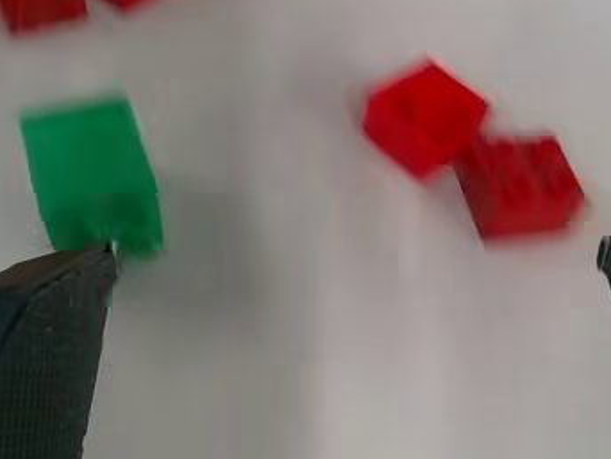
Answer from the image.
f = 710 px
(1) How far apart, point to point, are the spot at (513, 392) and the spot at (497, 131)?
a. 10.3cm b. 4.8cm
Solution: a
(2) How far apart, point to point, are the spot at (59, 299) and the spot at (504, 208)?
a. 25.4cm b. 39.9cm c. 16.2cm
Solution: c
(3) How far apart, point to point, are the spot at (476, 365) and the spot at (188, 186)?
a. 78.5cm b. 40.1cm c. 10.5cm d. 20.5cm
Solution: c
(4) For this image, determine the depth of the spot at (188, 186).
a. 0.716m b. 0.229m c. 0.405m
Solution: b
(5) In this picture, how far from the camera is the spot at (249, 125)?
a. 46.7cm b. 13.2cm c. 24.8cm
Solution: c
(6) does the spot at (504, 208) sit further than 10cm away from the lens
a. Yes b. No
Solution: a
